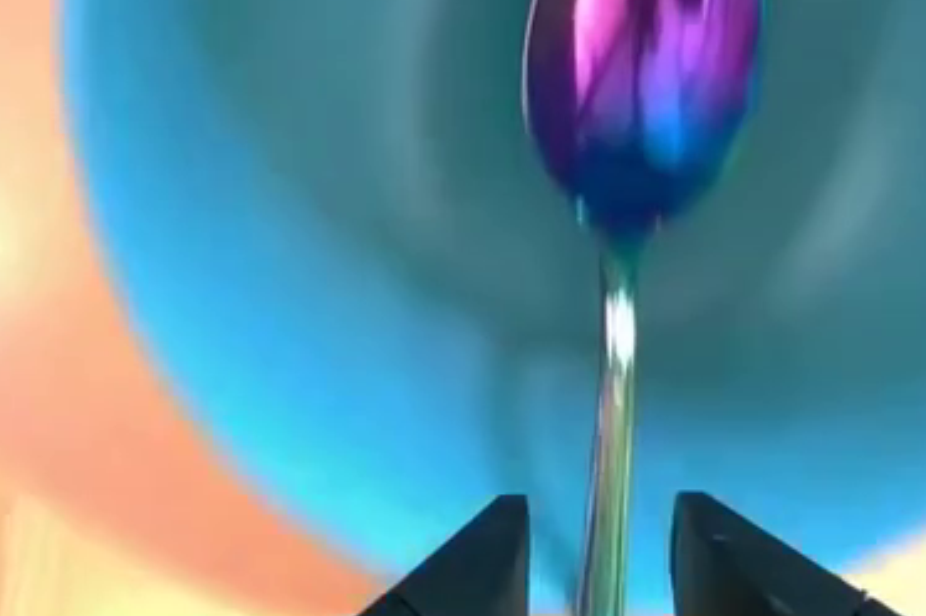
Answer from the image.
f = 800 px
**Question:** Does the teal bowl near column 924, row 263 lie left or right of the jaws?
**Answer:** right

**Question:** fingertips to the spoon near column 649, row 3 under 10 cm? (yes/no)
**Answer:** yes

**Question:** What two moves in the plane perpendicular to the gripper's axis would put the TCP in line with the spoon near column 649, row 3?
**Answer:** right by 0.7 cm and up by 7.0 cm

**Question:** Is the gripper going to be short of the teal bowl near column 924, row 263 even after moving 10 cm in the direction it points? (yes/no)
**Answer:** no

